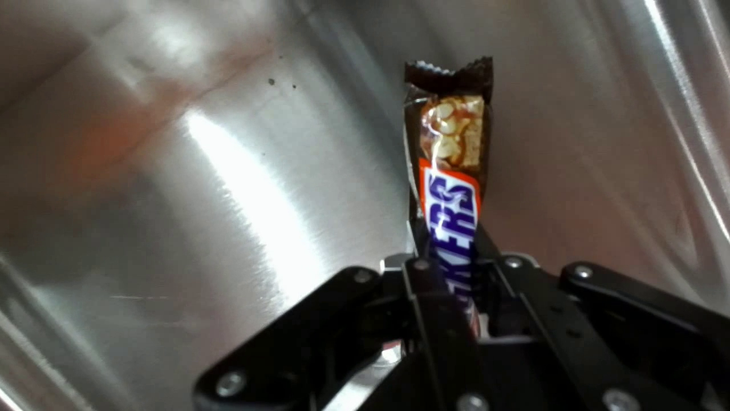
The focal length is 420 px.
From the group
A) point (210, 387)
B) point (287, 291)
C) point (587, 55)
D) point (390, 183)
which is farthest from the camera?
point (287, 291)

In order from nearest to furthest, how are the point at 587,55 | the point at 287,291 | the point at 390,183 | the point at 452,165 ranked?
the point at 452,165 < the point at 587,55 < the point at 390,183 < the point at 287,291

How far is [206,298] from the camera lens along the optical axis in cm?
22.6

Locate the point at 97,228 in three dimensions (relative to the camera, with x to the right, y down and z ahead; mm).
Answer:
(-141, 14, 216)

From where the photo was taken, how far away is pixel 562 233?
195 millimetres

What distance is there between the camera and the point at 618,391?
72mm

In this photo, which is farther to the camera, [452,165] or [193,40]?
[193,40]

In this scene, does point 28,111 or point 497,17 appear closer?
point 497,17

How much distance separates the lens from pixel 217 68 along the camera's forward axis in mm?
189

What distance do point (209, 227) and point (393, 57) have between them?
12.4 centimetres

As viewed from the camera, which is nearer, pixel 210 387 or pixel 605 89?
pixel 210 387

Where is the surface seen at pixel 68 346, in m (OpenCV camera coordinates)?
(-0.166, 0.081, 0.231)

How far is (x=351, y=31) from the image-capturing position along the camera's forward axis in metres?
0.179

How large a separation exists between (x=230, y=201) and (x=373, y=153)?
0.076m

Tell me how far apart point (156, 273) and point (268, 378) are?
0.168 metres

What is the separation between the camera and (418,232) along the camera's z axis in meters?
0.148

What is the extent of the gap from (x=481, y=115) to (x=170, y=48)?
143mm

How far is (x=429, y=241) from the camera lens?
14.3 cm

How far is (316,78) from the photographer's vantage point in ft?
0.612

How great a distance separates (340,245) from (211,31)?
0.380ft

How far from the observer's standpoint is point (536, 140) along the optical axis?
18.4 centimetres

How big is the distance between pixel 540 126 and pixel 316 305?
130 mm

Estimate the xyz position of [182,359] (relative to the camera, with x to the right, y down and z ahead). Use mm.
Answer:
(-106, 91, 238)
